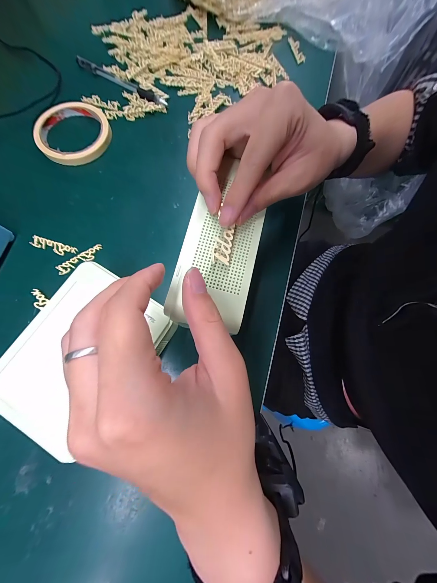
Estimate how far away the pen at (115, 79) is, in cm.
31.3
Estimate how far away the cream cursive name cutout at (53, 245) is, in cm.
25.8
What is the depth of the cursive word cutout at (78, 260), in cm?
25.5
